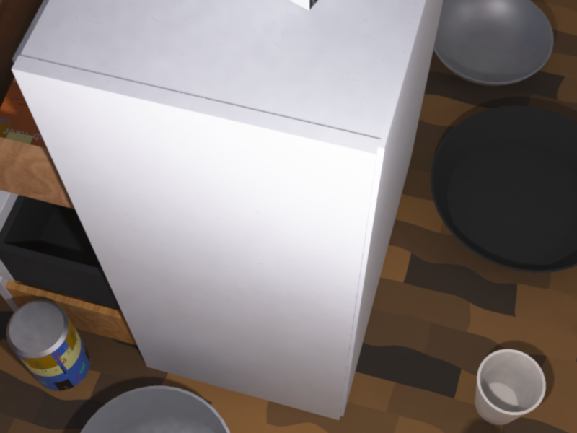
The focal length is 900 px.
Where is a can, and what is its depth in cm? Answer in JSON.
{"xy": [48, 345], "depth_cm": 95.0}
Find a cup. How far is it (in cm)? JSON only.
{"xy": [508, 386], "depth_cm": 104.4}
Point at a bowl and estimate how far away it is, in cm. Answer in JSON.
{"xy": [493, 40], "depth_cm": 128.3}
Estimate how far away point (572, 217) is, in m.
1.147
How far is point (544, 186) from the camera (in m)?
1.169
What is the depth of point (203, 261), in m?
0.742
